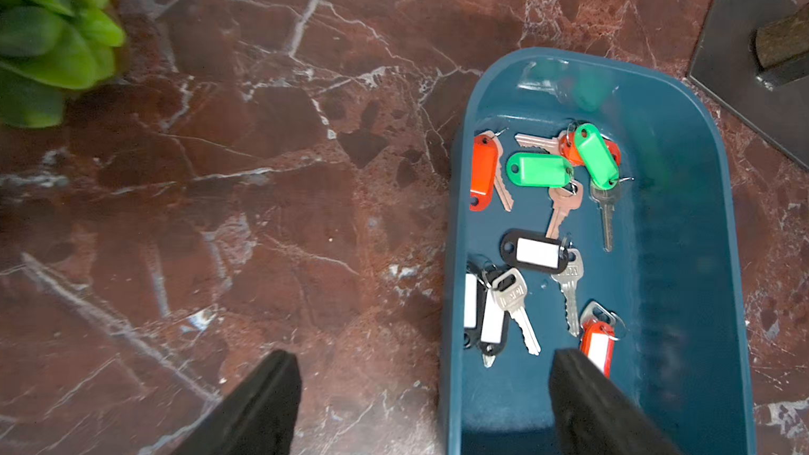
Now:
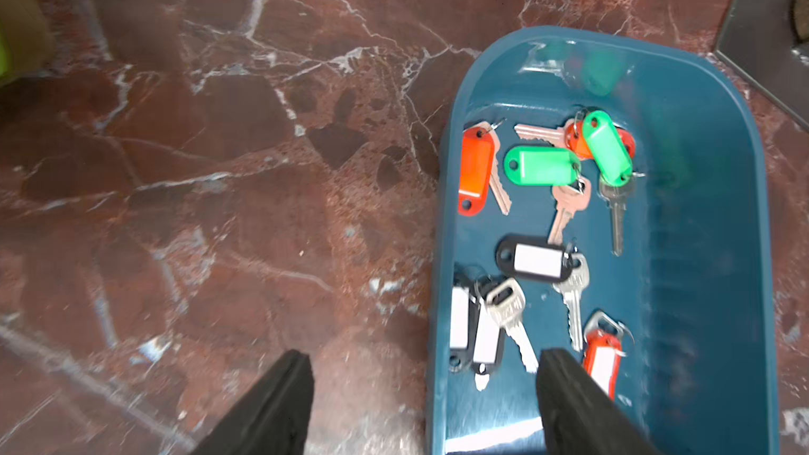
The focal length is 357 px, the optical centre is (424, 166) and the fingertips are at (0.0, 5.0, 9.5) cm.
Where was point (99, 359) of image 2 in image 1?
[154, 327]
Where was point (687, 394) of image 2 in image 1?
[676, 379]
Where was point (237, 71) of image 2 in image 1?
[280, 84]
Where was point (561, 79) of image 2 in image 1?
[555, 97]
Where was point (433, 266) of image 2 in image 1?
[445, 255]
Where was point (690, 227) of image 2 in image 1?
[671, 228]
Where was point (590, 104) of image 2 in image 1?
[580, 118]
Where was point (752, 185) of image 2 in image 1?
[720, 189]
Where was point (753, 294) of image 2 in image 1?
[726, 288]
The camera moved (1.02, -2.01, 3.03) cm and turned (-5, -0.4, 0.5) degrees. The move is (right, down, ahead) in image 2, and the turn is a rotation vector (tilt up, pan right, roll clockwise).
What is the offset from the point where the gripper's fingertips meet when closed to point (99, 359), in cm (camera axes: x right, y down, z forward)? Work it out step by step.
Same point in image 1: (154, 327)
Lens distortion: small
With the camera's turn undone = (154, 327) rotated by (5, 0.4, -0.5) degrees = (168, 292)
Disparity in x = 168 - 99 = 69 px
Pixels from centre = 168 - 424 = -256 px
Depth = (focal length · move right - pixels from centre · move ahead) / disparity = (357 · 1.02 - (-256) · 3.03) / 69 = (364.14 - (-775.68)) / 69 = 1139.82 / 69 = 16.5 cm
Right of the camera ≈ -15.1 cm
Down from the camera ≈ 8.4 cm
From the fingertips = (right, down, depth) - fingertips = (-15.1, 8.4, 16.5) - (0.0, 5.0, 9.5) = (-15.1, 3.4, 7.0) cm
Would the fingertips close on that exact spot? no
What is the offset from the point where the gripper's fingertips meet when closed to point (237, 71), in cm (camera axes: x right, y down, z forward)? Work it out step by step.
Same point in image 1: (280, 84)
Lens distortion: small
With the camera's turn undone = (280, 84) rotated by (5, 0.4, -0.5) degrees = (279, 52)
Disparity in x = 279 - 237 = 42 px
Pixels from centre = 279 - 424 = -145 px
Depth = (focal length · move right - pixels from centre · move ahead) / disparity = (357 · 1.02 - (-145) · 3.03) / 42 = (364.14 - (-439.35)) / 42 = 803.49 / 42 = 19.1 cm
Right of the camera ≈ -10.0 cm
Down from the camera ≈ -4.8 cm
From the fingertips = (right, down, depth) - fingertips = (-10.0, -4.8, 19.1) - (0.0, 5.0, 9.5) = (-10.0, -9.8, 9.6) cm
Would the fingertips close on that exact spot? no
